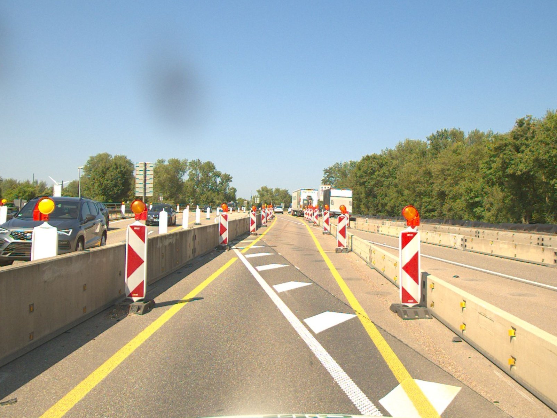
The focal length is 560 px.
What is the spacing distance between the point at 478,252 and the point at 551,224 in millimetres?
24376

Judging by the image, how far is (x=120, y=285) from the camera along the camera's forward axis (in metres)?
8.67

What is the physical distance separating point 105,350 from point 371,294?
550cm

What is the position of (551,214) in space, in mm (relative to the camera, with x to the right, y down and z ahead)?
(19779, 356, 40678)

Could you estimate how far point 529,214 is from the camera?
4371 centimetres

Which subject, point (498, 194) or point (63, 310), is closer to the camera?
point (63, 310)

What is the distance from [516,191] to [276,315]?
133 feet

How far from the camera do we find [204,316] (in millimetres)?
7853

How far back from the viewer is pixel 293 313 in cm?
820

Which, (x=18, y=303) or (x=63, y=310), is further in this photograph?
(x=63, y=310)

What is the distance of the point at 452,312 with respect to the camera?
7.35 m

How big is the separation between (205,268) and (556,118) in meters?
34.4

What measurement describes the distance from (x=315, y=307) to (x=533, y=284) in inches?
210

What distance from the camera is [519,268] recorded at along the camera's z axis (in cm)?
1504

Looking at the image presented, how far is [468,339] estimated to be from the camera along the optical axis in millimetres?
6759

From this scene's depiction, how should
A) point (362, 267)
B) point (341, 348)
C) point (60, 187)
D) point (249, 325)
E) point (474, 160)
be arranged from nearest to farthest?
point (341, 348) < point (249, 325) < point (362, 267) < point (60, 187) < point (474, 160)

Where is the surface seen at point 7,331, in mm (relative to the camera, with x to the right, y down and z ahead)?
(-2531, 1087, 5244)

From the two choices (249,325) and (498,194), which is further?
(498,194)

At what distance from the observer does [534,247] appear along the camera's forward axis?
24.0m

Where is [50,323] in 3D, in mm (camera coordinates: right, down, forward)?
(-2487, 1185, 6125)

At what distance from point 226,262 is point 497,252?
29.9 ft

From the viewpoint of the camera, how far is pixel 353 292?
10520 mm

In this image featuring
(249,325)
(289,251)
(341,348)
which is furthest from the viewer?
(289,251)
